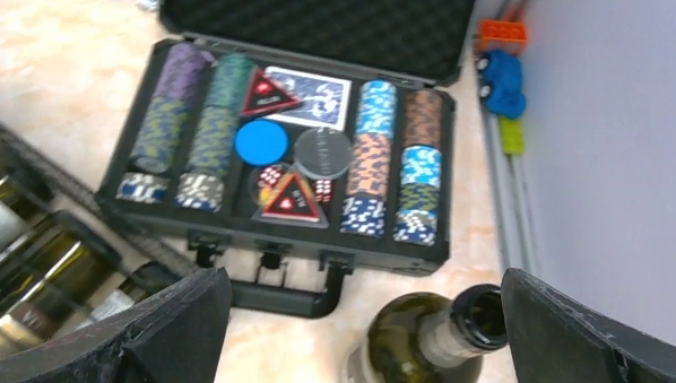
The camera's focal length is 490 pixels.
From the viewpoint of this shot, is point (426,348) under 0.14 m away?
No

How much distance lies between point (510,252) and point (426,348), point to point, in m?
Straight line: 0.35 m.

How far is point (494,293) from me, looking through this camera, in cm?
It's 20 cm away.

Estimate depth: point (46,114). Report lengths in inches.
That's 22 in.

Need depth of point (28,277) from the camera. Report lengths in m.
0.40 m.

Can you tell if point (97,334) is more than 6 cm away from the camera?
Yes

